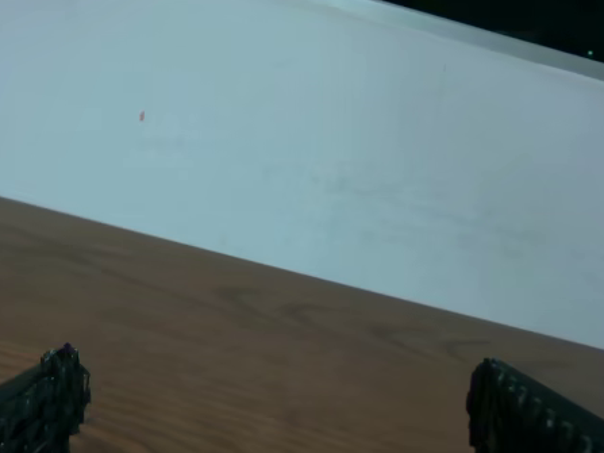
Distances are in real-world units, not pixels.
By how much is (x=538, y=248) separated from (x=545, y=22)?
298mm

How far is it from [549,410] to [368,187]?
0.54 meters

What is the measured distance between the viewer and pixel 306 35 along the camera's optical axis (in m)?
0.54

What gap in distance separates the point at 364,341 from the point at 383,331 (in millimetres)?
42

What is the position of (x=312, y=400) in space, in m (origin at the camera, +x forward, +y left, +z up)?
(0.420, -0.010, -0.167)

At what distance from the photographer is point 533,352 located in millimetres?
628

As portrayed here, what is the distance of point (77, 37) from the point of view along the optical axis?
0.54 m

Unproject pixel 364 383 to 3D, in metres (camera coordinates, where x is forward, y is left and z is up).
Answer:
(0.465, -0.065, -0.165)

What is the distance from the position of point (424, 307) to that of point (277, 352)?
0.28 metres

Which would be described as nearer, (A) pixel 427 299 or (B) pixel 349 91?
(B) pixel 349 91

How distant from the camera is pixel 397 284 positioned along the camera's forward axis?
657 millimetres

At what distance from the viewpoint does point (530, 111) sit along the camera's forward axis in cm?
57.3

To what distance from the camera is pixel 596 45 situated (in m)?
0.58

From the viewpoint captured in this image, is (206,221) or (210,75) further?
(206,221)

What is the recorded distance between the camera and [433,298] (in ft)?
2.19

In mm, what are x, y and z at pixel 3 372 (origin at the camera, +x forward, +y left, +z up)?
(343, 245, -120)

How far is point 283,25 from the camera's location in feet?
1.75

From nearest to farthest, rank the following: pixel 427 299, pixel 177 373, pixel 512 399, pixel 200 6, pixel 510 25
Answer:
pixel 512 399, pixel 177 373, pixel 200 6, pixel 510 25, pixel 427 299

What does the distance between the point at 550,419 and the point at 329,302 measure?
0.53m

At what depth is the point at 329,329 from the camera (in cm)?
53.9

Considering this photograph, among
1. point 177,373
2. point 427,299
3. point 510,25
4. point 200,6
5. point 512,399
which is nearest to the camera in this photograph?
point 512,399

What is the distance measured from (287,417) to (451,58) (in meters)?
0.45

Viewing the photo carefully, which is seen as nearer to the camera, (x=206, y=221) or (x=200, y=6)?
(x=200, y=6)
